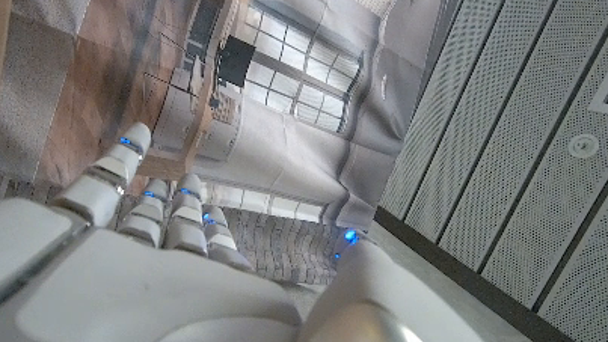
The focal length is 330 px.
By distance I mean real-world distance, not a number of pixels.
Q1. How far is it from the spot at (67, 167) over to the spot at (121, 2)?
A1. It comes to 0.9 ft.

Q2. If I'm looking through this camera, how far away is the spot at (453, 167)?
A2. Estimated at 5.2 ft.

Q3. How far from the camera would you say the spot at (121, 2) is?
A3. 1.6 ft from the camera.

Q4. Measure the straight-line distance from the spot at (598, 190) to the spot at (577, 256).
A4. It's about 0.7 ft.

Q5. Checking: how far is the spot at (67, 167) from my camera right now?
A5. Close to 1.7 ft.

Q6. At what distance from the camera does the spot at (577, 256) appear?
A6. 4.0 ft, roughly.

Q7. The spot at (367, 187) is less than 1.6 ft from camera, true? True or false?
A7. False

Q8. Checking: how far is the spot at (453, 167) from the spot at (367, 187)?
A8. Around 2.8 ft, point to point.

